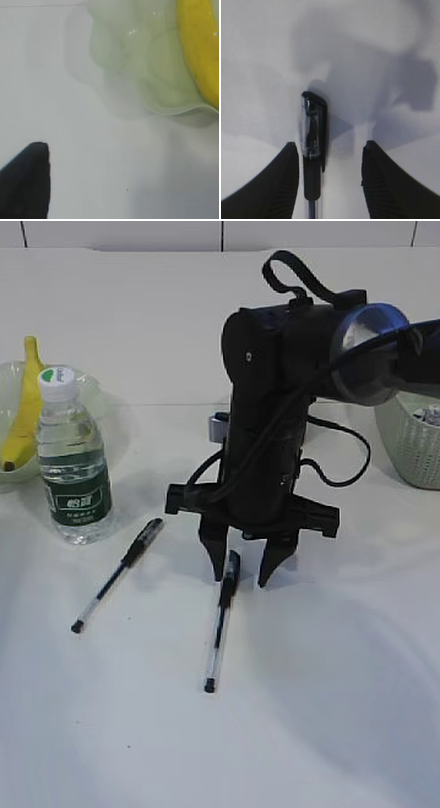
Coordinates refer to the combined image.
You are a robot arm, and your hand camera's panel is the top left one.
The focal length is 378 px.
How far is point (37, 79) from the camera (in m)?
0.39
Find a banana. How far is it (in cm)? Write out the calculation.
Pixel: (203, 35)
Endpoints: (178, 29), (216, 19)
Size in pixels = √((216 - 178)² + (29 - 19)²) = 39 px
Real size ≈ 4.1 cm
Distance from the camera = focal length × real size / size in pixels = 378 × 4.1 / 39 = 39.7 cm
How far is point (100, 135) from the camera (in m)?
0.35
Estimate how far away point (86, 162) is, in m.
0.33
